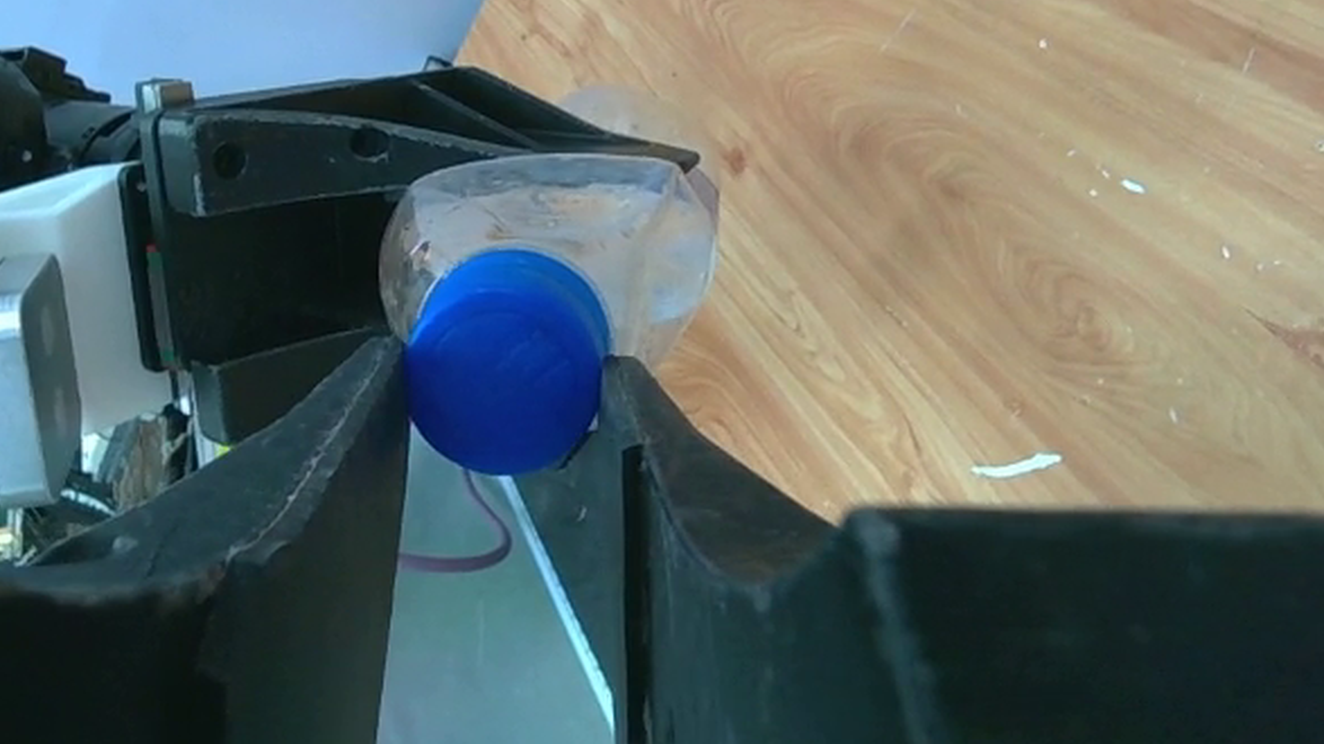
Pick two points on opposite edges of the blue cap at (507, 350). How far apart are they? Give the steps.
Real span ≈ 3.3 cm
Edge pixels: (486, 471), (525, 251)
Apparent span = √((525 − 486)² + (471 − 251)²) = 223 px
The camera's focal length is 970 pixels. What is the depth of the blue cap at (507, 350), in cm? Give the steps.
Distance from the camera = focal length × real span / apparent span = 970 × 3.3 / 223 = 14.4 cm
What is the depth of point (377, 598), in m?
0.124
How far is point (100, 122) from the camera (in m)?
0.273
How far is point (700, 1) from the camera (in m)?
0.550
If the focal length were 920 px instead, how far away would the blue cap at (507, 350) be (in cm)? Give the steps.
Distance from the camera = focal length × real span / apparent span = 920 × 3.3 / 223 = 13.6 cm
